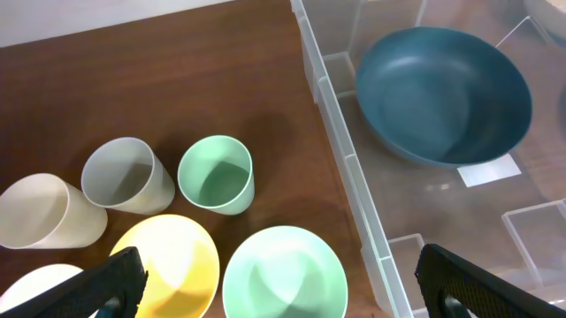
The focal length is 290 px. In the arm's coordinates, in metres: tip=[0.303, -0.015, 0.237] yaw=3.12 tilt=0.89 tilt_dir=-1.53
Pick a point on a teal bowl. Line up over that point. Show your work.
Teal bowl: pixel (286, 283)
Spot straight below the gripper: (297, 283)
Error right in the image ~ -0.012 m
Error up in the image ~ 0.001 m
Image right, in the arm's axes = (cos(yaw), sin(yaw)) = (cos(3.12), sin(3.12)) = (-1.000, 0.022)
Image up, in the arm's axes = (-sin(yaw), cos(yaw)) = (-0.022, -1.000)
Move = error right * image right + error up * image up = -0.012 * (-1.000, 0.022) + 0.001 * (-0.022, -1.000) = (0.012, -0.001) m
Goal = tip + move = (0.303, -0.015) + (0.012, -0.001) = (0.315, -0.016) m
Length of the move = sqrt(0.012**2 + (-0.001)**2) = 0.012 m
Already lined up (within 0.02 m)? 0.012 < 0.02, so yes
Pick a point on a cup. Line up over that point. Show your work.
Cup: pixel (215, 177)
Spot straight below the gripper: (297, 283)
Error right in the image ~ -0.102 m
Error up in the image ~ 0.122 m
Image right, in the arm's axes = (cos(yaw), sin(yaw)) = (cos(3.12), sin(3.12)) = (-1.000, 0.022)
Image up, in the arm's axes = (-sin(yaw), cos(yaw)) = (-0.022, -1.000)
Move = error right * image right + error up * image up = -0.102 * (-1.000, 0.022) + 0.122 * (-0.022, -1.000) = (0.099, -0.124) m
Goal = tip + move = (0.303, -0.015) + (0.099, -0.124) = (0.402, -0.139) m
Length of the move = sqrt(0.099**2 + (-0.124)**2) = 0.159 m
Already lined up (within 0.02 m)? 0.159 >= 0.02, so no
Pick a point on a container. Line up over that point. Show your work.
Container: pixel (417, 208)
Spot straight below the gripper: (297, 283)
Error right in the image ~ 0.145 m
Error up in the image ~ 0.085 m
Image right, in the arm's axes = (cos(yaw), sin(yaw)) = (cos(3.12), sin(3.12)) = (-1.000, 0.022)
Image up, in the arm's axes = (-sin(yaw), cos(yaw)) = (-0.022, -1.000)
Move = error right * image right + error up * image up = 0.145 * (-1.000, 0.022) + 0.085 * (-0.022, -1.000) = (-0.147, -0.082) m
Goal = tip + move = (0.303, -0.015) + (-0.147, -0.082) = (0.156, -0.097) m
Length of the move = sqrt((-0.147)**2 + (-0.082)**2) = 0.168 m
Already lined up (within 0.02 m)? 0.168 >= 0.02, so no
